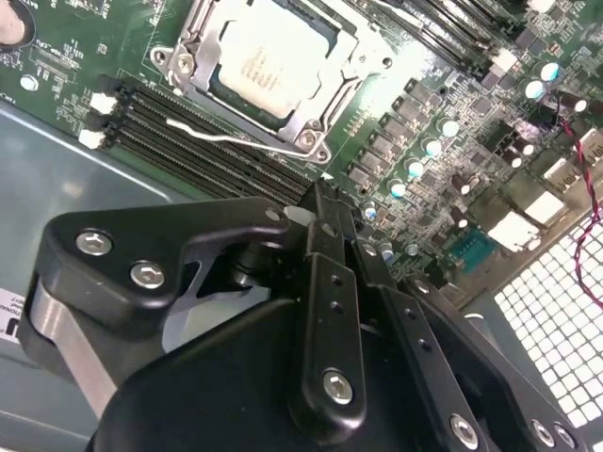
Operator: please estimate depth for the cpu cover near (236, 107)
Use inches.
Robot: 7in
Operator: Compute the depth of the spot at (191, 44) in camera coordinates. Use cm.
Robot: 17cm
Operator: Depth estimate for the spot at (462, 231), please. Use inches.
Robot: 9in
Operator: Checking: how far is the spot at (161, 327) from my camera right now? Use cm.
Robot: 7cm
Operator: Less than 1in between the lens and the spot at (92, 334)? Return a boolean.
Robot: false
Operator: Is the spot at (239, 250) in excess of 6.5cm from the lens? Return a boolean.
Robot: true
